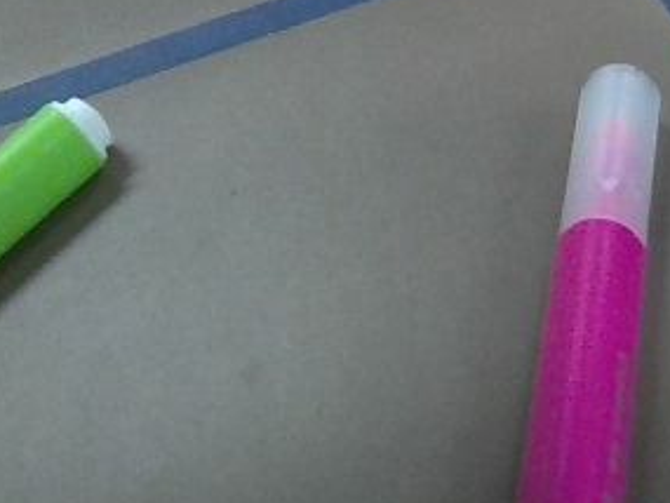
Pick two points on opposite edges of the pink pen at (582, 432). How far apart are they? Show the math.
Real span ≈ 1.5 cm
Edges: (529, 428), (628, 437)
Span in the image = sqrt((628 - 529)^2 + (437 - 428)^2) = 99 px
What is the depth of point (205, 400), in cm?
18.9
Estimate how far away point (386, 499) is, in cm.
17.5
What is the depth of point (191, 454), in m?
0.18
